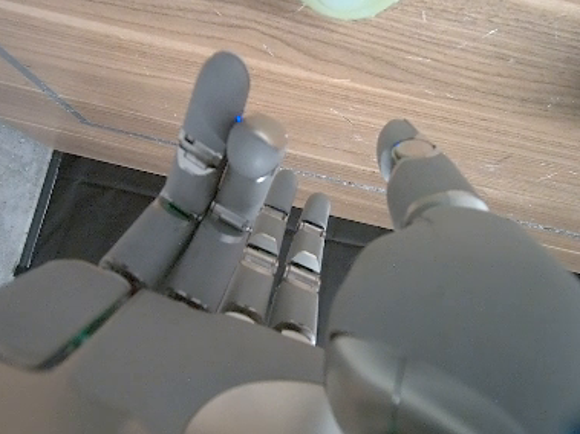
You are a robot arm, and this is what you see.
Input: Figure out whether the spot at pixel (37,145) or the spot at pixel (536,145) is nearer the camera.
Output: Looks like the spot at pixel (536,145).
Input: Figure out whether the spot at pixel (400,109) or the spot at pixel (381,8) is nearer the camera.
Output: Looks like the spot at pixel (381,8).
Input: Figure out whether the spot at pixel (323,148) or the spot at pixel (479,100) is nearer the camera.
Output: Looks like the spot at pixel (479,100).
